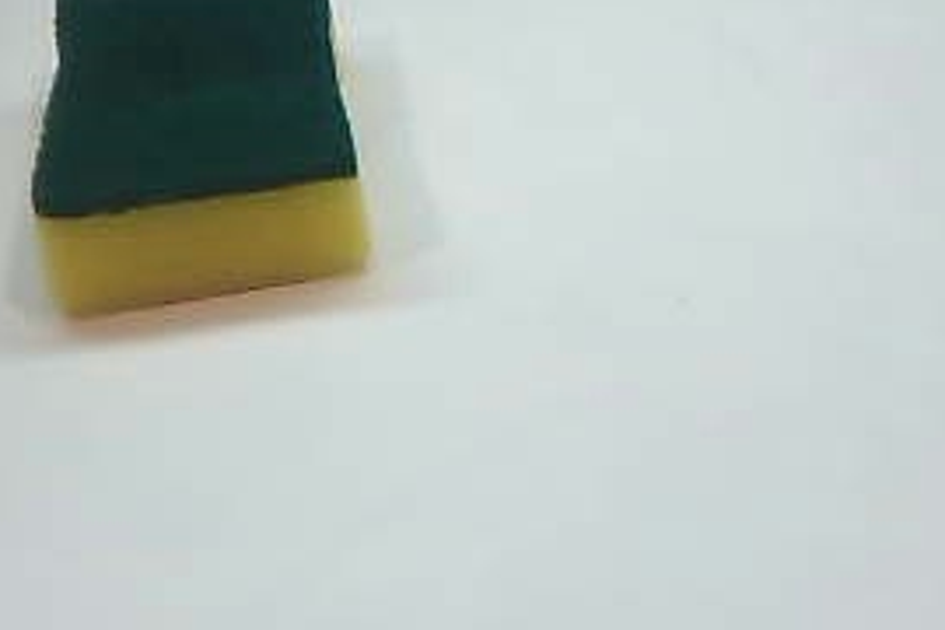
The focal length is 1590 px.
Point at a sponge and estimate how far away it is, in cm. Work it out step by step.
Pixel: (197, 155)
Opposite edges: (39, 156), (340, 107)
Span in the image = √((340 - 39)² + (156 - 107)²) = 305 px
Physical span ≈ 6.7 cm
Depth = focal length · physical span / span in the image = 1590 · 6.7 / 305 = 34.9 cm
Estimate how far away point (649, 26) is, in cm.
44.7
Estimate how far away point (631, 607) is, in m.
0.28
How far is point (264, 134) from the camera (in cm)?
35.7
